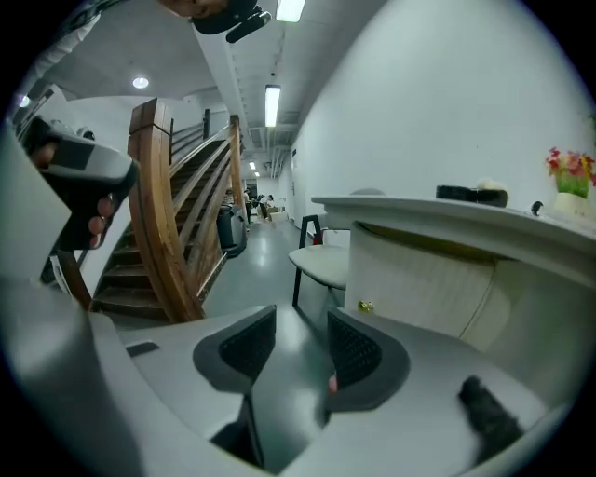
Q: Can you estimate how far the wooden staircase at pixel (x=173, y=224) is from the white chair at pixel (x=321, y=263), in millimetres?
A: about 769 mm
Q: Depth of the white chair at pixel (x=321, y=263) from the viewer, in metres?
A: about 0.679 m
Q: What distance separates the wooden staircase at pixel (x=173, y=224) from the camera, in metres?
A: about 0.552 m
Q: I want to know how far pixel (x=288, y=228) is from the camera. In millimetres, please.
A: about 3454 mm
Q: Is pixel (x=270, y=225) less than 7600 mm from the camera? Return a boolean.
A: true
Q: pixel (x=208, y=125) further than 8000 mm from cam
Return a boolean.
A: false
